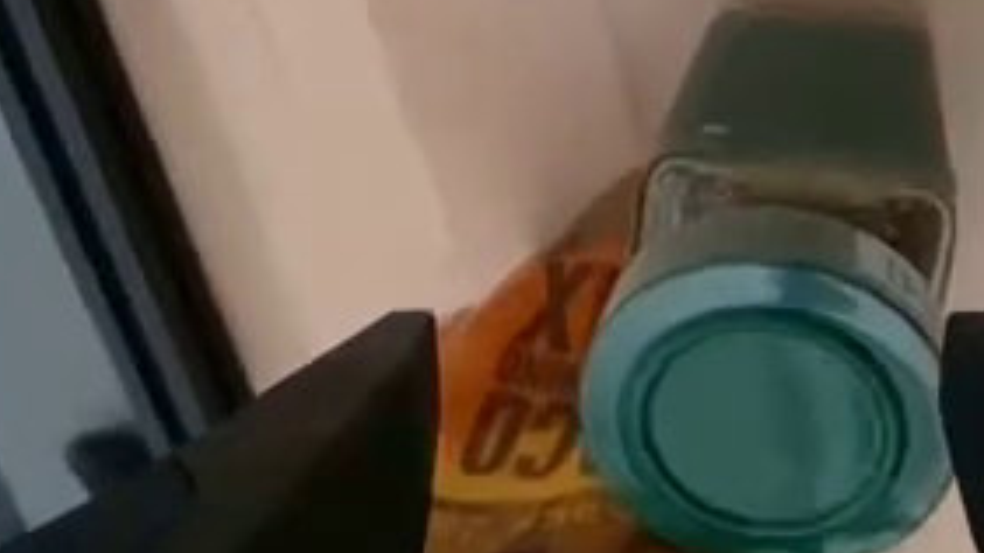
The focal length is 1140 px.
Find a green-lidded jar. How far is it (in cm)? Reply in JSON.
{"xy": [758, 369], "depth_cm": 12.9}
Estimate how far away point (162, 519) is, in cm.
6.3
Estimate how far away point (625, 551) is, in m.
0.15
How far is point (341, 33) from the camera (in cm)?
24.2
